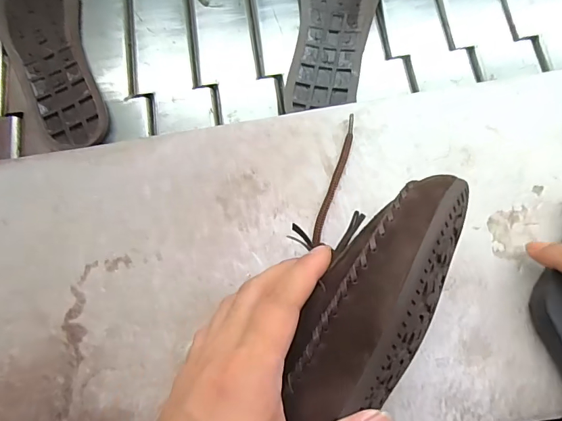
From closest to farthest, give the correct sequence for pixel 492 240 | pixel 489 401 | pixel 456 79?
pixel 489 401
pixel 492 240
pixel 456 79

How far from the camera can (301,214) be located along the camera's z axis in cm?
30.5

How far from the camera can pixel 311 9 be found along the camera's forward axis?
0.41 m

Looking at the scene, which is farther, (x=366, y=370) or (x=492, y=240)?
(x=492, y=240)

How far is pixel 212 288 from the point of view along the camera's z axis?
0.29m

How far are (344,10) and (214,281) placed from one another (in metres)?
0.30

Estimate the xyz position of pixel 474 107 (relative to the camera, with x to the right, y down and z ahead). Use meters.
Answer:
(0.153, -0.081, 0.327)

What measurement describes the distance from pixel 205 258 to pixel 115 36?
287 millimetres

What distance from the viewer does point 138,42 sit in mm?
411

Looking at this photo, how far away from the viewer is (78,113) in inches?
14.78

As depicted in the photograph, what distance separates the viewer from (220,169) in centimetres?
31.2

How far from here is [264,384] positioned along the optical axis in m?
0.18

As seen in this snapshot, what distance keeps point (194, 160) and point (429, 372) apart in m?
0.23

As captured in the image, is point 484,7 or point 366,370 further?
point 484,7

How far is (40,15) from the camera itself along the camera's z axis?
0.41 metres

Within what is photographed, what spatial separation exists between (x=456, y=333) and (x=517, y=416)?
6.3 centimetres

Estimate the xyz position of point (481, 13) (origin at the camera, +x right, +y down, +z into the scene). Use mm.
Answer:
(203, -199, 421)

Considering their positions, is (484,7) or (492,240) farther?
(484,7)

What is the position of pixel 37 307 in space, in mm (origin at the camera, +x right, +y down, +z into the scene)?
(-177, 71, 283)

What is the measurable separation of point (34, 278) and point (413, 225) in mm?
265

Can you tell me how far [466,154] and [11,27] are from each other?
450mm

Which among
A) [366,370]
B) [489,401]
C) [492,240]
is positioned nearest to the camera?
[366,370]

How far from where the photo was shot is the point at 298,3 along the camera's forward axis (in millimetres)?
422
